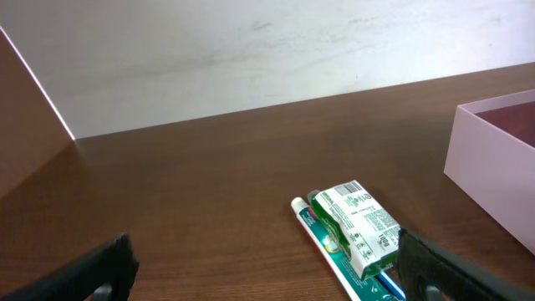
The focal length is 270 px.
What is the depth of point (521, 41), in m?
0.540
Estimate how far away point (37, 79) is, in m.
0.605
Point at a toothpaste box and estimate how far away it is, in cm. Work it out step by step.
Location: (359, 222)
Edges: (334, 187), (390, 267)
Apparent size = √((390 − 334)² + (267 − 187)²) = 98 px
True size ≈ 8.7 cm
Depth = focal length × true size / apparent size = 270 × 8.7 / 98 = 24.0 cm
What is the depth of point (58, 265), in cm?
33.3
